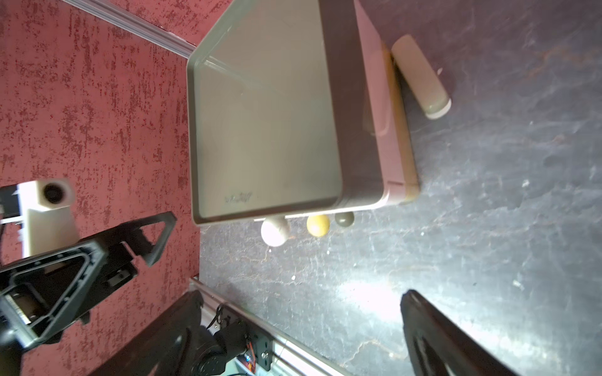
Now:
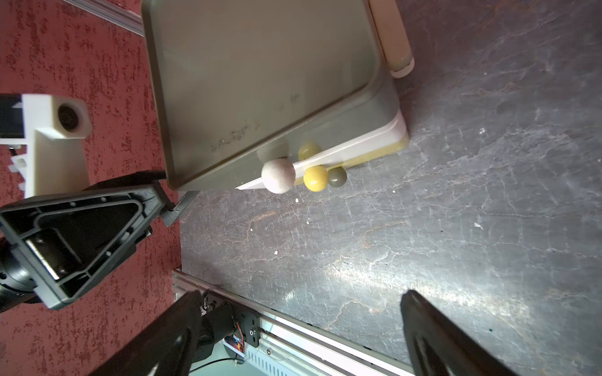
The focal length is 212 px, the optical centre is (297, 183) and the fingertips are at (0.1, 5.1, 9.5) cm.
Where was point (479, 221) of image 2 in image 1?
[519, 280]
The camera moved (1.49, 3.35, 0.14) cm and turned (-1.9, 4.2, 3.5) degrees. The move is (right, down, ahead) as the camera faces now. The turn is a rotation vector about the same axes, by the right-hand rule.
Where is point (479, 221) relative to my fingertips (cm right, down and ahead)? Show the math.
Match in image 1: (519, 280)
Lens distortion: small, but non-square pixels can throw off triangulation
Depth by eye ≈ 24.5 cm
Right of the camera ≈ 21.2 cm
Down from the camera ≈ 4.1 cm
Offset = (right, down, depth) - fingertips = (21.2, 4.1, 24.5) - (0.1, 5.1, 9.5) = (21.1, -1.0, 15.0) cm
Between the fingers? no
